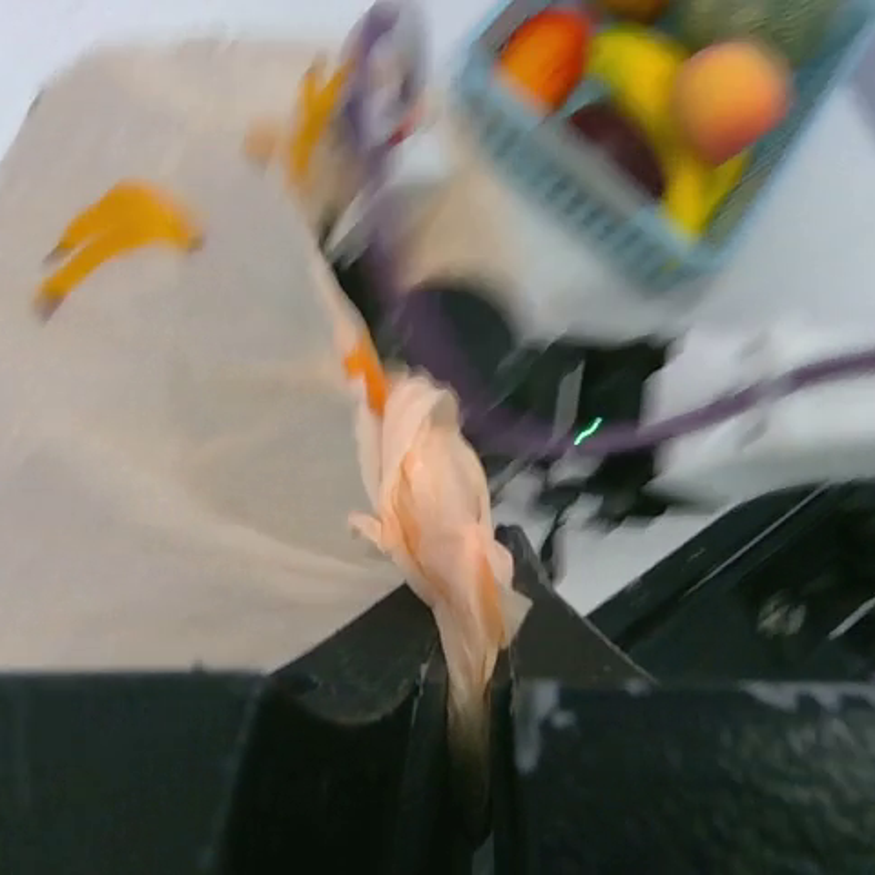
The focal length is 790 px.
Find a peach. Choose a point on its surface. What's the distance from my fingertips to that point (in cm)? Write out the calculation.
Where the fingertips would meet: pixel (491, 537), depth ≈ 14.9 cm
Peach: pixel (735, 77), depth ≈ 50.5 cm
Ahead = object depth − fingertip depth = 50.5 − 14.9 = 35.6 cm
Right of the fingertips ≈ 14.5 cm
Down from the fingertips ≈ -25.5 cm
Total distance = √(ahead² + right² + down²) = √(35.6² + 14.5² + (-25.5)²) = 46.1 cm
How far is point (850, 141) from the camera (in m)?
0.67
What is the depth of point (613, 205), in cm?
48.3
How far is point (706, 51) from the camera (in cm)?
51.4
